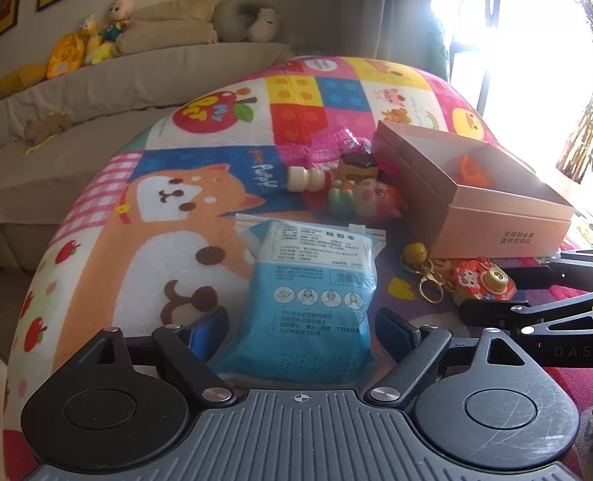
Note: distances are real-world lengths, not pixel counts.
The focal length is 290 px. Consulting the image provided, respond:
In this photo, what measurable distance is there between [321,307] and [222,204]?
0.185 m

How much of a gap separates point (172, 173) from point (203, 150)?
0.269ft

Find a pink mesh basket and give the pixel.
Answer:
(330, 144)

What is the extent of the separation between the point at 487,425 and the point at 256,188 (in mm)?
289

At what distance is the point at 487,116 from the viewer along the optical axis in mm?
2214

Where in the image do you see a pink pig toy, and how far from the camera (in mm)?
(376,199), 233 mm

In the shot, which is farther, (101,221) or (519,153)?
(519,153)

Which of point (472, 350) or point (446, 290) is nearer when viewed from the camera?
point (472, 350)

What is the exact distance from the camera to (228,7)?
93.2cm

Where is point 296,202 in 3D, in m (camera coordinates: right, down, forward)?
(0.000, -0.037, 0.282)

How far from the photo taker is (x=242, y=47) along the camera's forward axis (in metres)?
0.986

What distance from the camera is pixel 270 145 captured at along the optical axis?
42.1 centimetres

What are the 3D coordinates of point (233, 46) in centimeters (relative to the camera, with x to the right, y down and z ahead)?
(-26.7, -81.6, 97.8)

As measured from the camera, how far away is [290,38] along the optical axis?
1.137 m

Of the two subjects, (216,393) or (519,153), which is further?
(519,153)

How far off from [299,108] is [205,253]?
0.355 m

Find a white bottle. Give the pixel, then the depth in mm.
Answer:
[305, 178], 284 mm

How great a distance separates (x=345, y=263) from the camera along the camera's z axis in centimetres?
13.4

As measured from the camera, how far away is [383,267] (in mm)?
211

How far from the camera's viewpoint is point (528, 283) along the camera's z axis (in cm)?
17.8
